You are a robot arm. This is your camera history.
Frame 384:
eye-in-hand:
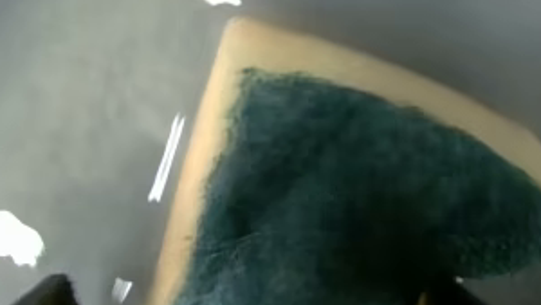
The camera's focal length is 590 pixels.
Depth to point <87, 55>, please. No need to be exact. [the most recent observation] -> approx. 4 in
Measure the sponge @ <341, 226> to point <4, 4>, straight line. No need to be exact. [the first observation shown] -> approx. 3 in
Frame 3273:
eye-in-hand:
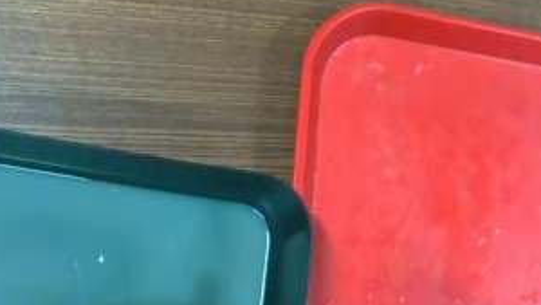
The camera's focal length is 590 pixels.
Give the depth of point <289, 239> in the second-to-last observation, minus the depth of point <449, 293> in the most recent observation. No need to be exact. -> -9 in
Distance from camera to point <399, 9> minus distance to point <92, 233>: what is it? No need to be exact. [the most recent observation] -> approx. 2 in
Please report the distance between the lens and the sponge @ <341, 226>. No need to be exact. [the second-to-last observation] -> approx. 3 in
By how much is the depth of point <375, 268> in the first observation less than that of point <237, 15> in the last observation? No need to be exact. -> 9 in
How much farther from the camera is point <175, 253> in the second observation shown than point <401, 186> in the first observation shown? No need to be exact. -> 8 in
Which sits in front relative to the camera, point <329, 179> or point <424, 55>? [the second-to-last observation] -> point <329, 179>
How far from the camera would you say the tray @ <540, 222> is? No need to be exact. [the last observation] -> approx. 13 in
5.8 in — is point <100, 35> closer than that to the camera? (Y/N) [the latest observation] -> N
